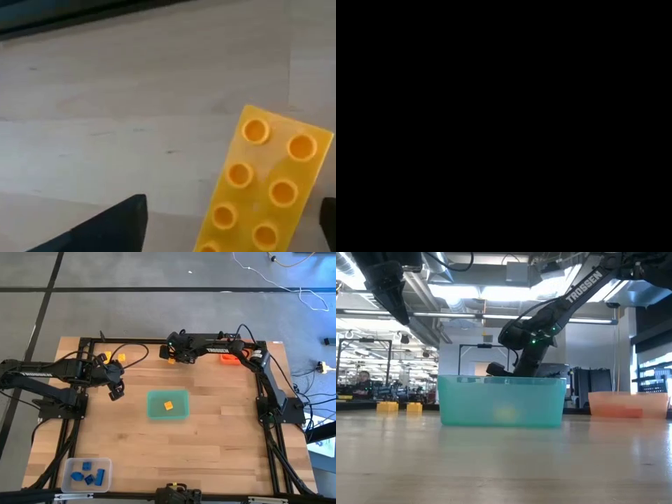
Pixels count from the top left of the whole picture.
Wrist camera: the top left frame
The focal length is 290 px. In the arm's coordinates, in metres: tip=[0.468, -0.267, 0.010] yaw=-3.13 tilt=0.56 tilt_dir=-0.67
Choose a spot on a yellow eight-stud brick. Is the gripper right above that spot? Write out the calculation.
Yellow eight-stud brick: at (268, 211)
Spot straight below the gripper: (235, 206)
Gap right in the picture ≈ 0.015 m
Gap up in the picture ≈ 0.001 m
Picture right, in the arm's axes = (cos(yaw), sin(yaw)) = (cos(-3.13), sin(-3.13)) = (-1.000, -0.012)
Picture up, in the arm's axes = (-sin(yaw), cos(yaw)) = (0.012, -1.000)
Move = gap right × picture right + gap up × picture up = 0.015 × (-1.000, -0.012) + 0.001 × (0.012, -1.000) = (-0.015, -0.001) m
Goal = tip + move = (0.468, -0.267) + (-0.015, -0.001) = (0.453, -0.268) m
Distance to move = √((-0.015)² + (-0.001)²) = 0.015 m
Lined up (within 0.02 m)? 0.015 < 0.02, so yes
